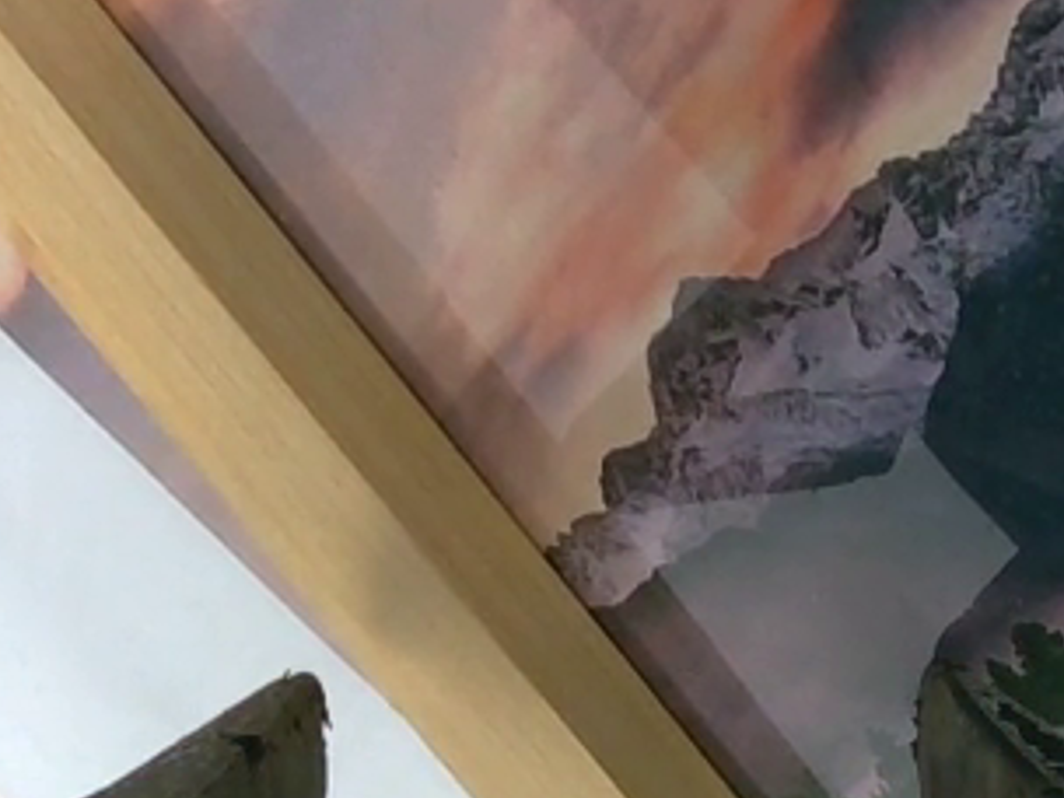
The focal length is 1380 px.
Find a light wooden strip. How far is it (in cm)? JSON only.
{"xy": [22, 82], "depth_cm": 14.8}
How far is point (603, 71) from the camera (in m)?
0.14
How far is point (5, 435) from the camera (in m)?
0.20
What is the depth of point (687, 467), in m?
0.15
